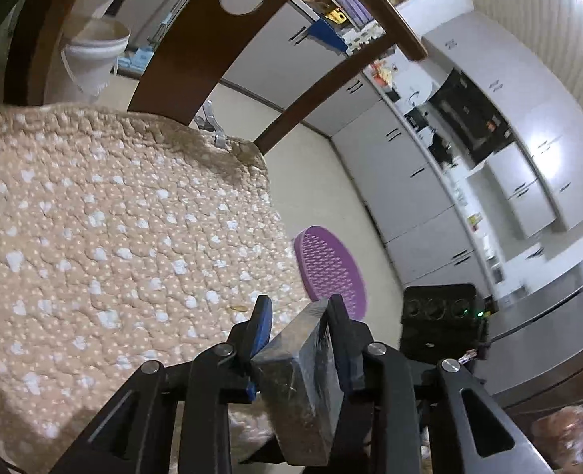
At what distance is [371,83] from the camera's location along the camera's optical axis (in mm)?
1748

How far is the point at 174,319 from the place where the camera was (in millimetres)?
199

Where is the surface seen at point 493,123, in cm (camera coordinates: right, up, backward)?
(183.6, 104.8, -149.7)

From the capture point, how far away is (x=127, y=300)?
0.175 meters

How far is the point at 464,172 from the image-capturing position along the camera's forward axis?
181.1 cm

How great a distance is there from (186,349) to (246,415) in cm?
8.9

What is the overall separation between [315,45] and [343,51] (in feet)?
0.738

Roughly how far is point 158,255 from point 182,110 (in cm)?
18.8

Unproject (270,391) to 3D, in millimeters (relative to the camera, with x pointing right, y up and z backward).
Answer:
(-7, -51, -69)

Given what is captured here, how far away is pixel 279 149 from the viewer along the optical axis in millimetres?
1521

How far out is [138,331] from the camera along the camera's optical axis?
168mm

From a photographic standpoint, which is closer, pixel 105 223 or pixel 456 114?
pixel 105 223

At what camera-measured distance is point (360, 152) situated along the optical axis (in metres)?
2.164

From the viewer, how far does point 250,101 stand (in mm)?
1552

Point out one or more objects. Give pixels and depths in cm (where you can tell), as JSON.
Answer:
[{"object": "small dark box", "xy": [301, 373], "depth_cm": 6.9}, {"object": "beige quilted chair cushion", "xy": [101, 233], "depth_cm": 18.0}, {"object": "purple round disc", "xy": [329, 269], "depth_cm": 57.8}, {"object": "white bucket", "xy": [93, 53]}]

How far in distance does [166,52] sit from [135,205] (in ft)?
0.560

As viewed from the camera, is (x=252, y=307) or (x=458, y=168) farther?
(x=458, y=168)

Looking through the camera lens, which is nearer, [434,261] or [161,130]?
[161,130]
